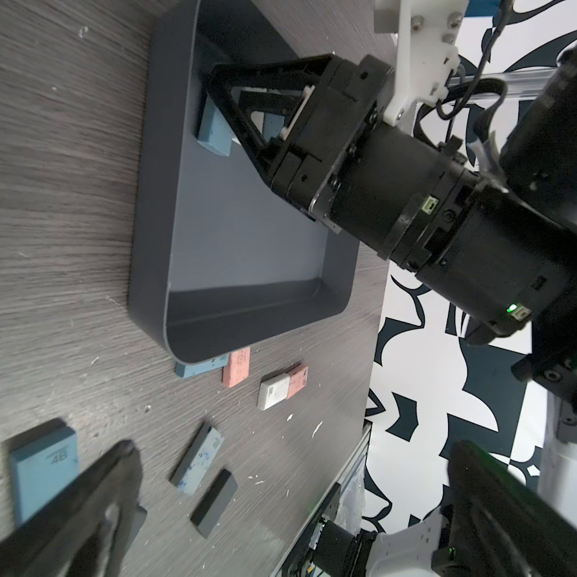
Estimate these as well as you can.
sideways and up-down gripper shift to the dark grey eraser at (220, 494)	left by 2.3 inches, down by 7.8 inches
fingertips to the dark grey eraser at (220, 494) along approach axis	4.3 inches
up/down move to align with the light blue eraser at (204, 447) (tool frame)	down by 5.4 inches
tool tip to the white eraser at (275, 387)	9.7 inches
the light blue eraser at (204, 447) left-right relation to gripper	left
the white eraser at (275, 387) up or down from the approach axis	down
